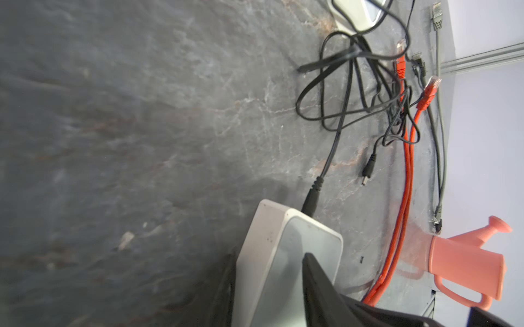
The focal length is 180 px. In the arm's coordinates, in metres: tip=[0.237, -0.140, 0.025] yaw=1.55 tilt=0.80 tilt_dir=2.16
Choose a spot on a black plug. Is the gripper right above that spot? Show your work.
Black plug: pixel (368, 169)
Going straight down, the gripper lands at: (263, 267)
Gap right in the image ≈ 0.147 m
Gap up in the image ≈ 0.038 m
Image right, in the arm's axes = (cos(yaw), sin(yaw)) = (cos(1.55), sin(1.55)) = (0.021, 1.000)
Image up, in the arm's axes = (-sin(yaw), cos(yaw)) = (-1.000, 0.021)
Move = gap right × image right + gap up × image up = 0.147 × (0.021, 1.000) + 0.038 × (-1.000, 0.021) = (-0.035, 0.148) m
New position = tip + move = (0.237, -0.140) + (-0.035, 0.148) = (0.202, 0.008) m
Length of the move = √((-0.035)² + 0.148²) = 0.152 m
Lined up (within 0.02 m)? 0.152 ≥ 0.02, so no
